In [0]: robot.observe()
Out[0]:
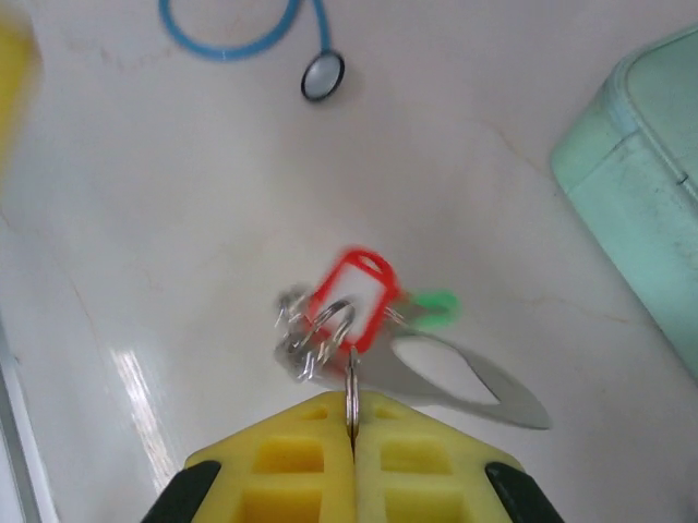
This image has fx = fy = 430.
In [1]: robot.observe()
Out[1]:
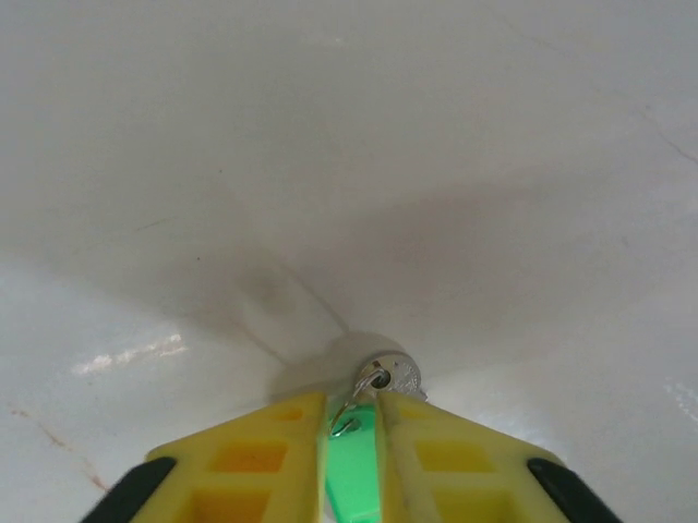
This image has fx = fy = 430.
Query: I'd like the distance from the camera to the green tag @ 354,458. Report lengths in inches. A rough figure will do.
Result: The range from the camera to the green tag @ 354,458 is 4 in.
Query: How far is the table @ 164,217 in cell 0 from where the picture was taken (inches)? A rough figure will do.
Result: The table @ 164,217 in cell 0 is at a depth of 13 in.
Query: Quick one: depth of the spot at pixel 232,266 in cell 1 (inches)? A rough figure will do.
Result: The spot at pixel 232,266 in cell 1 lies at roughly 3 in from the camera.
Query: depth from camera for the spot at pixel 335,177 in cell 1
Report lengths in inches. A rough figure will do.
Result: Relative to the camera, the spot at pixel 335,177 in cell 1 sits at a depth of 3 in.
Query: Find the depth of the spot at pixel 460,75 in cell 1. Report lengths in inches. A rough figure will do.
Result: Relative to the camera, the spot at pixel 460,75 in cell 1 sits at a depth of 3 in.
